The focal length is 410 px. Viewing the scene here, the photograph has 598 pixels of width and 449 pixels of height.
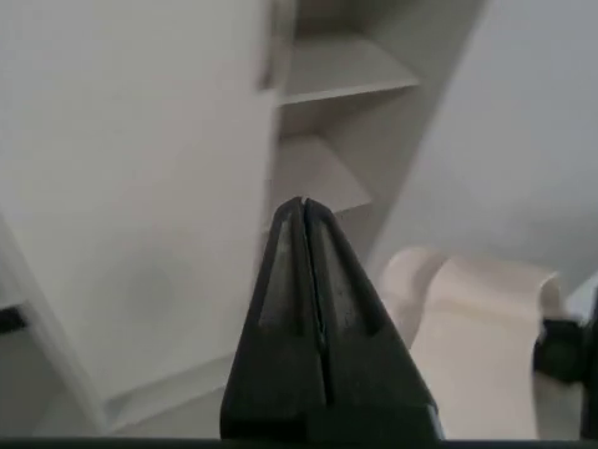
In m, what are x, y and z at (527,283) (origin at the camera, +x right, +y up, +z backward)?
(0.175, -0.046, -0.323)

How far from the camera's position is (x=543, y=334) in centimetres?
30.4

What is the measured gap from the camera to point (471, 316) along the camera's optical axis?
12.85 inches

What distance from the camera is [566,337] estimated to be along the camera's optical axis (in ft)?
0.976

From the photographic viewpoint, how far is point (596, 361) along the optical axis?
0.276 m

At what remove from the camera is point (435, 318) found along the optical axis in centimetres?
33.7

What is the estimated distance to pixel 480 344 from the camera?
1.029 feet

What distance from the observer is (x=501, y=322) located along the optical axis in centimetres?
31.5

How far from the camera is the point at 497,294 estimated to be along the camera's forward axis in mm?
325

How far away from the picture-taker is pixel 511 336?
0.309 m
